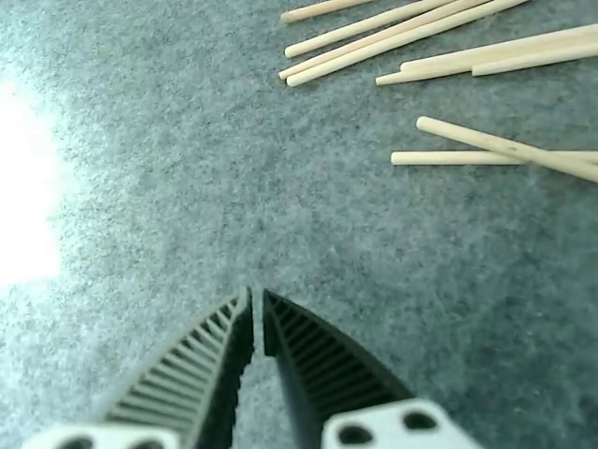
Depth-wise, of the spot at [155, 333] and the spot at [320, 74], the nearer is the spot at [155, 333].
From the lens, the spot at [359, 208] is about 17.5 centimetres away.
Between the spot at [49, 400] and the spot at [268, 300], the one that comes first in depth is the spot at [268, 300].
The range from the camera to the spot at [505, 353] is 13.9 centimetres.
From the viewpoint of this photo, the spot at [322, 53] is 21.5 centimetres away.
